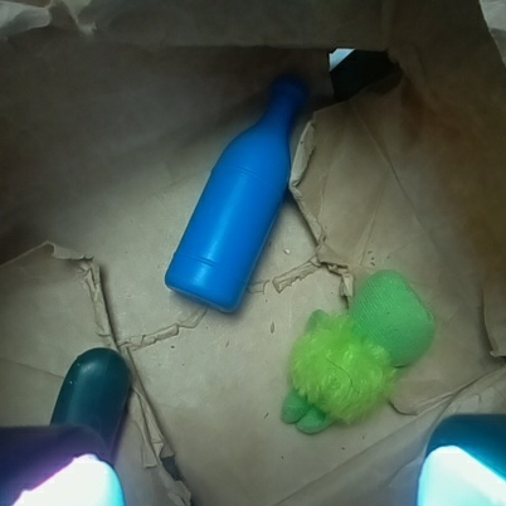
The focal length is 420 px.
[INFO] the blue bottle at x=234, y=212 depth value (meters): 0.17
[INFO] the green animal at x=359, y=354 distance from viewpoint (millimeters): 161
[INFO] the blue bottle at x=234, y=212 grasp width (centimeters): 3
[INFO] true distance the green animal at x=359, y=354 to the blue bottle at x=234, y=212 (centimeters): 8
